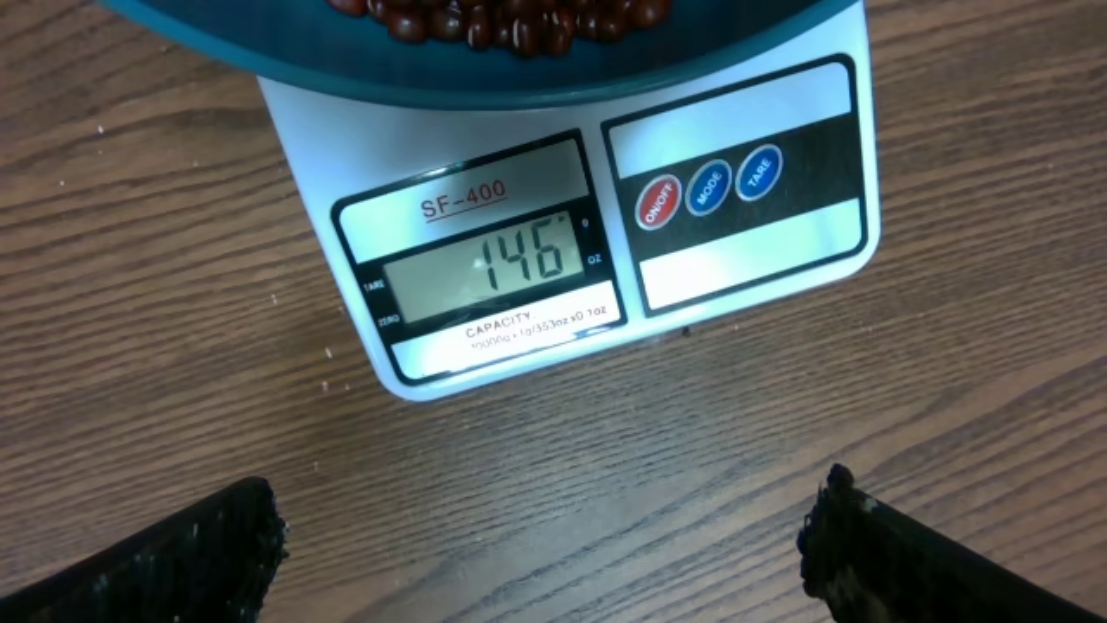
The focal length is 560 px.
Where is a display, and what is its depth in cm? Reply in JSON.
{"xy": [521, 256], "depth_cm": 15.5}
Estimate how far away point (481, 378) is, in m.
0.166
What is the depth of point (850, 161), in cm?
15.5
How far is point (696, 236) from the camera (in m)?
0.158
